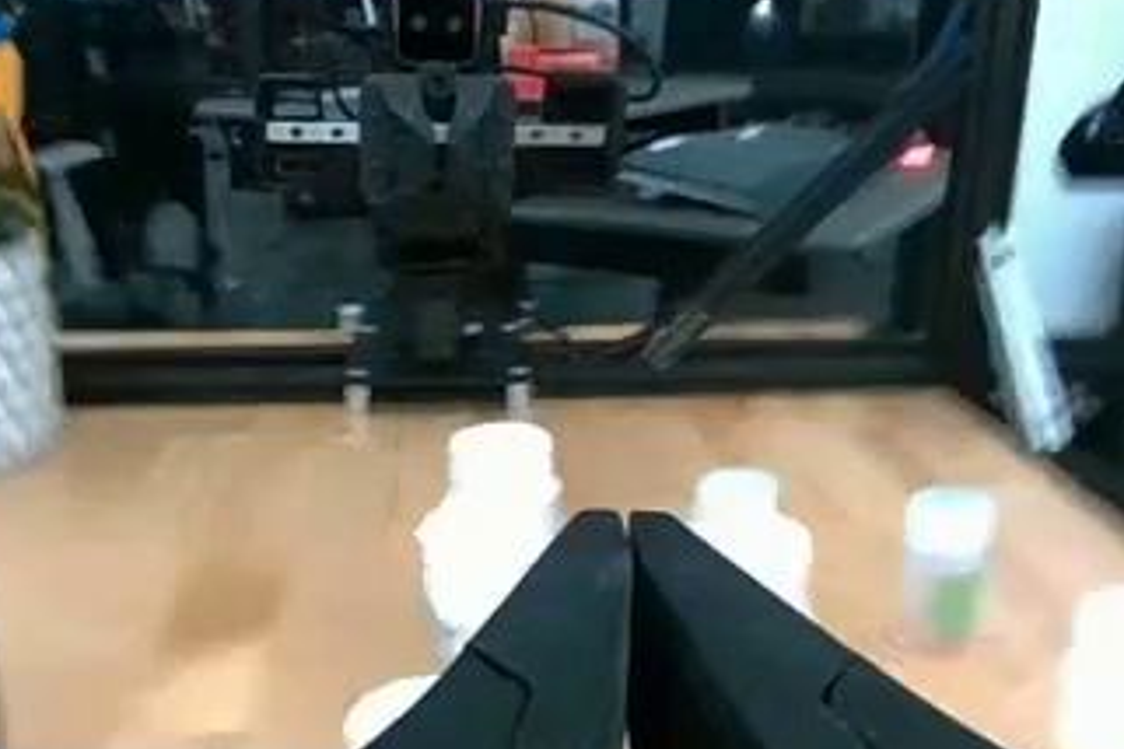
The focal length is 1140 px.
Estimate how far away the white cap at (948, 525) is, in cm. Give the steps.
Actual size ≈ 3.5 cm
Opposite edges: (905, 525), (996, 525)
Size in pixels = 996 − 905 = 91 px
Distance = focal length × actual size / size in pixels = 1140 × 3.5 / 91 = 43.8 cm
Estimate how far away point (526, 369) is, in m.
0.776
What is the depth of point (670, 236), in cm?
105.7
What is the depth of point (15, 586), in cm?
52.4
